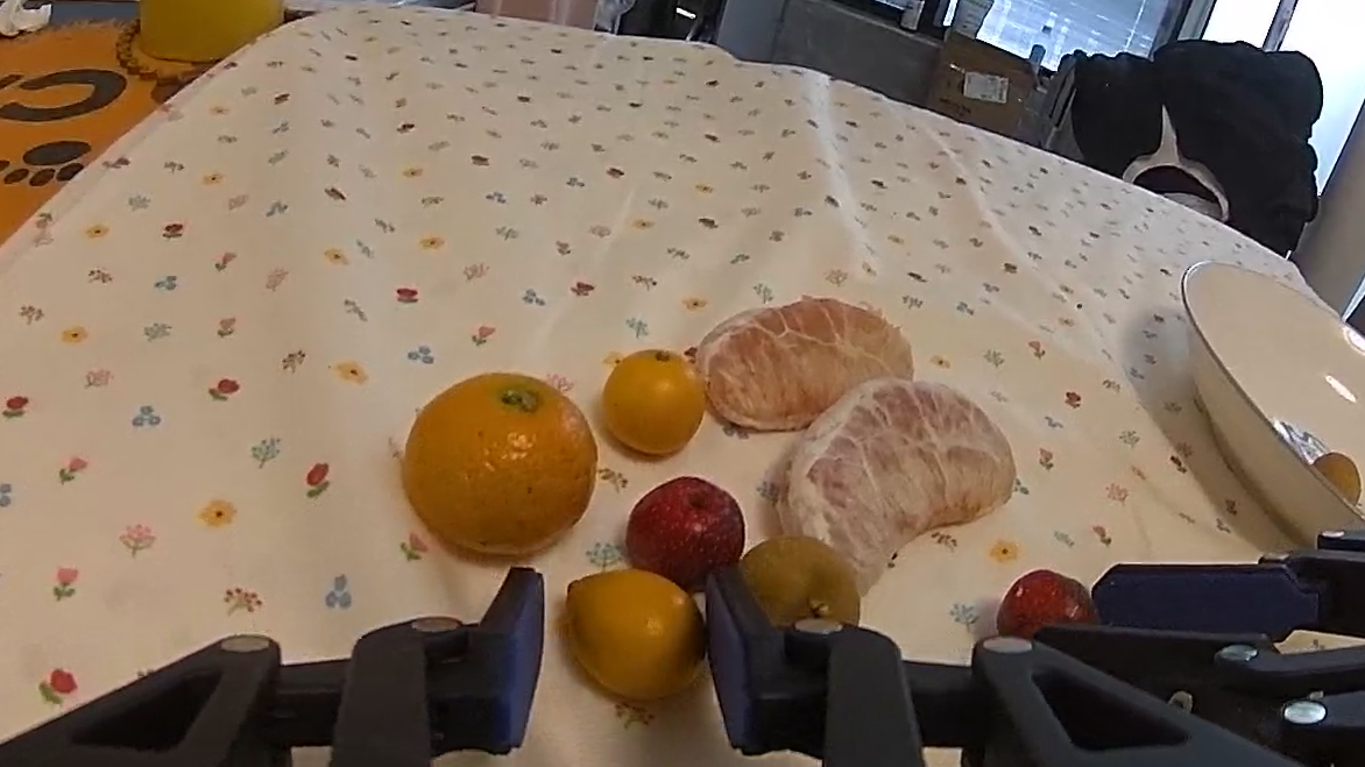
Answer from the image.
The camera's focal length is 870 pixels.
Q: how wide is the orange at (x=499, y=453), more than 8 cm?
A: no
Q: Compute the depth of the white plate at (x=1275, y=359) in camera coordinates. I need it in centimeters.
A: approximately 32.4 cm
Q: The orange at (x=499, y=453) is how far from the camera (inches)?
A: approximately 6.5 in
